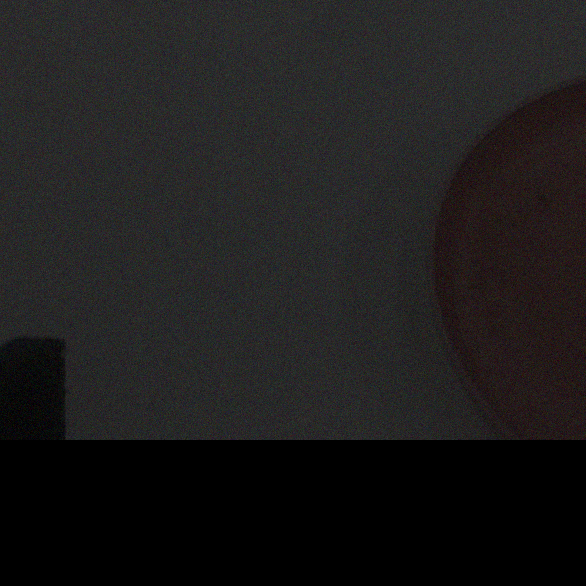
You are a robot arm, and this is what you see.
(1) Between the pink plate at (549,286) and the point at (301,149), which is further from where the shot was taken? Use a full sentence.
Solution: Ranking the point at (301,149) and the pink plate at (549,286) by depth, the farther comes out as the point at (301,149).
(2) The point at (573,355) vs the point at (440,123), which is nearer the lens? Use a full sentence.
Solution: Weighing the point at (573,355) against the point at (440,123) for camera distance, the nearer is the point at (573,355).
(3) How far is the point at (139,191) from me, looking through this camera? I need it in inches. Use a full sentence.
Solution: The z-distance from the camera to the point at (139,191) is 17.5 inches.
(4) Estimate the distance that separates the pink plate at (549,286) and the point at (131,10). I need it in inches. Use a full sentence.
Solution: In the real scene, the pink plate at (549,286) and the point at (131,10) are separated by 10.3 inches, point to point.
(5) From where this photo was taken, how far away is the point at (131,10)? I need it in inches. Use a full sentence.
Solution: From the lens, the point at (131,10) is about 20.2 inches away.
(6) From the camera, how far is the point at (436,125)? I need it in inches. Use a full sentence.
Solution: The distance from the camera to the point at (436,125) is 17.8 inches.
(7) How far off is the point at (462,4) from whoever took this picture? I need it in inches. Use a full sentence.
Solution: The distance between the camera and the point at (462,4) comes out to 19.6 inches.
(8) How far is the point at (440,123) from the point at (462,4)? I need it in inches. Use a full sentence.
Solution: The straight-line distance between the point at (440,123) and the point at (462,4) is 3.3 inches.
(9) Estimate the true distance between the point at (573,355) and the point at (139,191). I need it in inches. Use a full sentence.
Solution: Measured in 3D, the distance from the point at (573,355) to the point at (139,191) is 7.8 inches.
